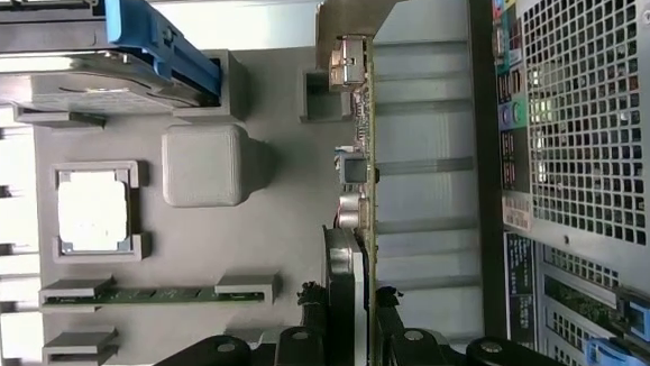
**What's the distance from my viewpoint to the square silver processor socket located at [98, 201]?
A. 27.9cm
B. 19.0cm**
A

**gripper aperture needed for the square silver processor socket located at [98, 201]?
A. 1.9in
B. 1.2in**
A

